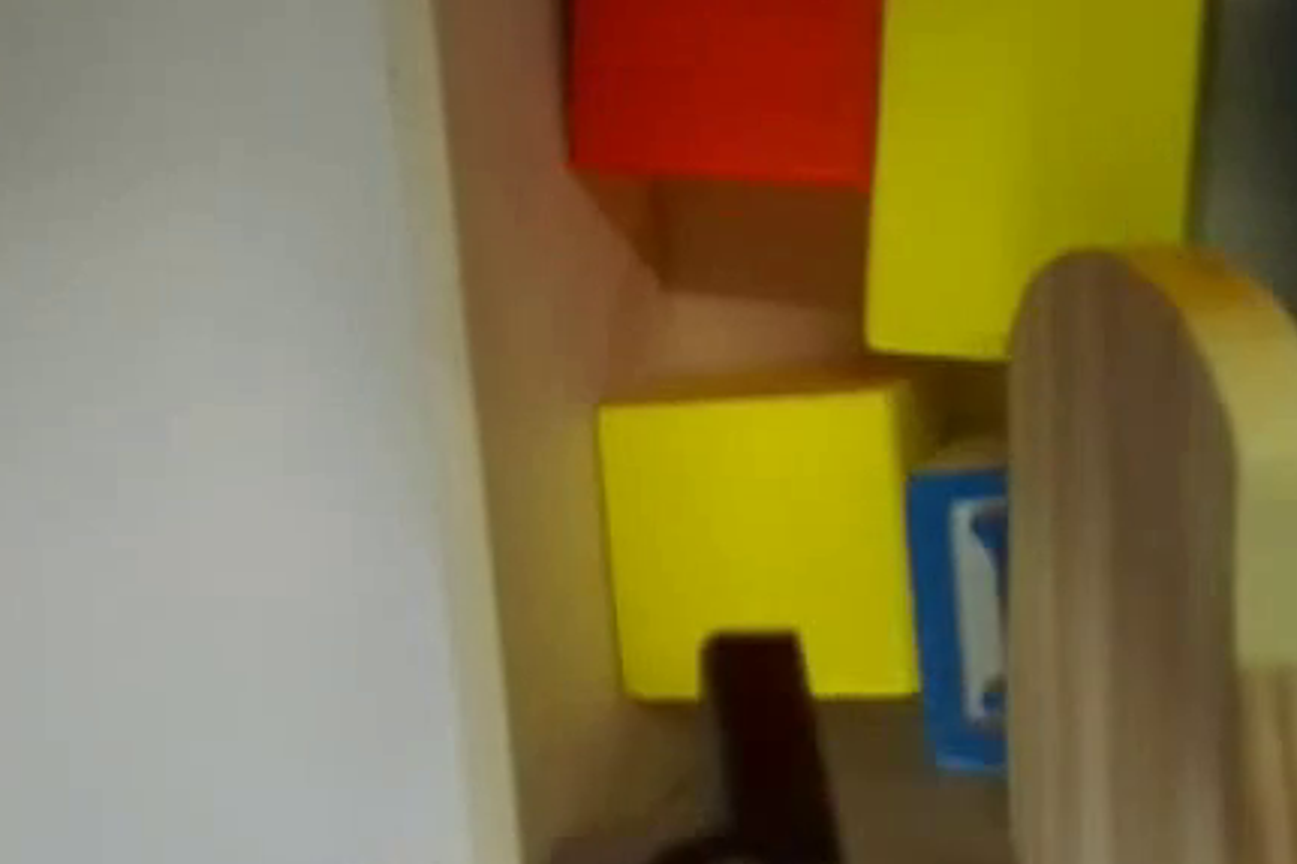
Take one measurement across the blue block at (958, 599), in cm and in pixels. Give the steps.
Physical span ~ 3.1 cm
Edges: (958, 456), (958, 772)
Span in the image = 772 - 456 = 316 px
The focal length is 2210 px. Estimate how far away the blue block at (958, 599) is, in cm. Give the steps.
Distance = focal length * physical span / span in the image = 2210 * 3.1 / 316 = 21.7 cm
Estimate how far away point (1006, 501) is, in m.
0.195
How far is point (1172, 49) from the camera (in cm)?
18.8
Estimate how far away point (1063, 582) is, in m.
0.172
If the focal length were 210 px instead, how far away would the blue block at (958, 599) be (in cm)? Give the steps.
Distance = focal length * physical span / span in the image = 210 * 3.1 / 316 = 2.1 cm
